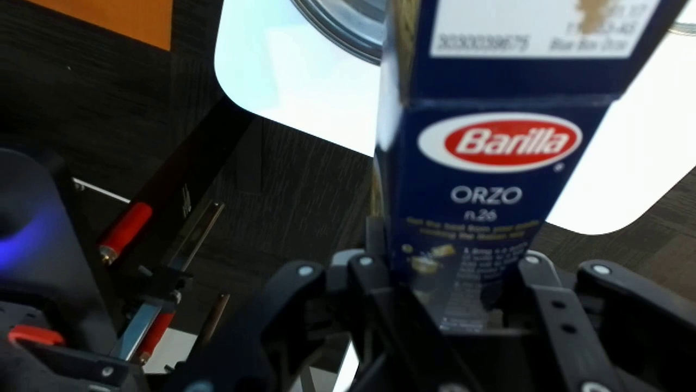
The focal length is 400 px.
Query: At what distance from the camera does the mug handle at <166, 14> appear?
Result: The camera can't see the mug handle from here.
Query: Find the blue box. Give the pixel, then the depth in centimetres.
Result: <489, 190>, 8.5 cm
